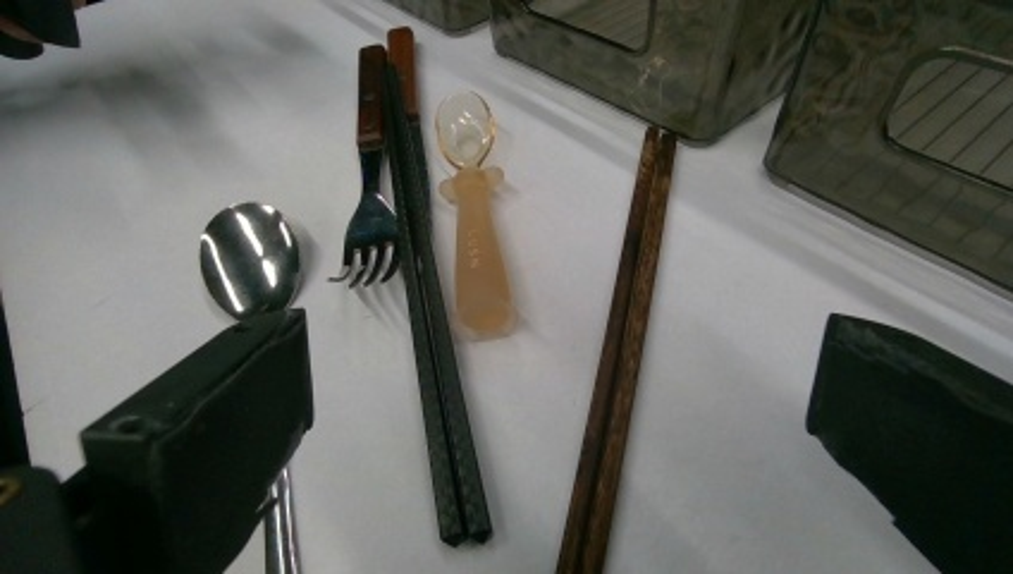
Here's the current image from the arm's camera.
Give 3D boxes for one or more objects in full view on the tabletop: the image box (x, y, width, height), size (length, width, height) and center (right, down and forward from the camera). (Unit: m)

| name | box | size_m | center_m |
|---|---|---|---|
| beige baby spoon | [435, 91, 81, 249] | [0.130, 0.026, 0.015] | [-0.013, -0.035, 0.208] |

